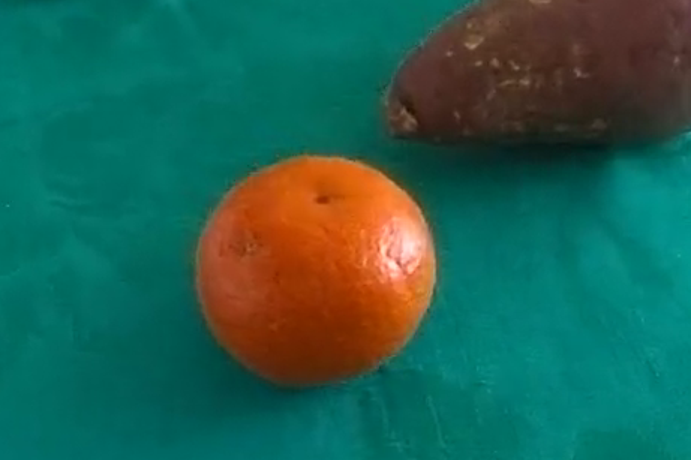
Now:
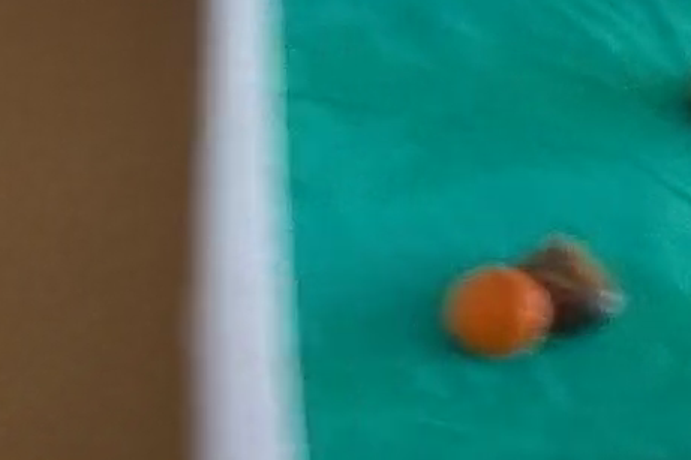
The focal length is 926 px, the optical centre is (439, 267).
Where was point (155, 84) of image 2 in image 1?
out of view
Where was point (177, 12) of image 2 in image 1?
out of view
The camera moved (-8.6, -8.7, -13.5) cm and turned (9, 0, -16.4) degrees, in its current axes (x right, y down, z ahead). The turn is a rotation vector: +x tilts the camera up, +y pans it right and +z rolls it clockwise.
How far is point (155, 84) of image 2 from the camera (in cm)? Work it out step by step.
Same point in image 1: out of view, so can't triangulate
Depth ≈ 37.5 cm
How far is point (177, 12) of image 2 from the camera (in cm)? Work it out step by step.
Same point in image 1: out of view, so can't triangulate
Depth ≈ 41.5 cm
